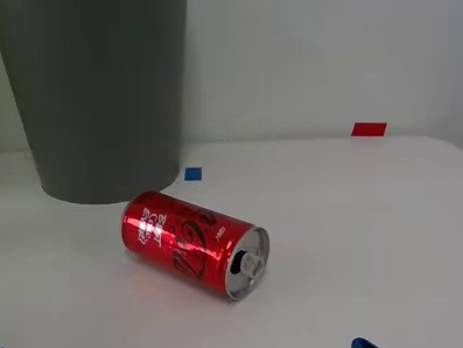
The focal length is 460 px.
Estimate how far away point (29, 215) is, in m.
0.449
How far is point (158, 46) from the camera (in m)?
0.410
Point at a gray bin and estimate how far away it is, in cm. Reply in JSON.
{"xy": [90, 67], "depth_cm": 39.1}
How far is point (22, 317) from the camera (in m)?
0.313
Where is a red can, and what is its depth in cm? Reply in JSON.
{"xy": [194, 243], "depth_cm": 31.3}
